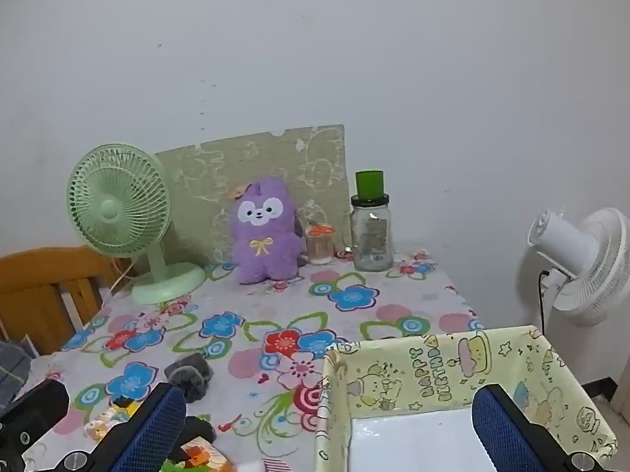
Q: Shifting my gaze from the white fan near (595, 259) to the purple plush in this shot, do my eyes move right or left?
A: Left
Q: Suppose the green fan near (119, 203) gets flicked horizontally so it crosses the whole picture before leaving. Does it go left or right?
A: Right
Q: Starting above the green-lidded jar, does the gripper need to move right in the image to reach the white fan near (595, 259)?
A: Yes
Q: Working left-to-right across the frame, which of the purple plush and the green-lidded jar gets handled last, the purple plush or the green-lidded jar?
A: The green-lidded jar
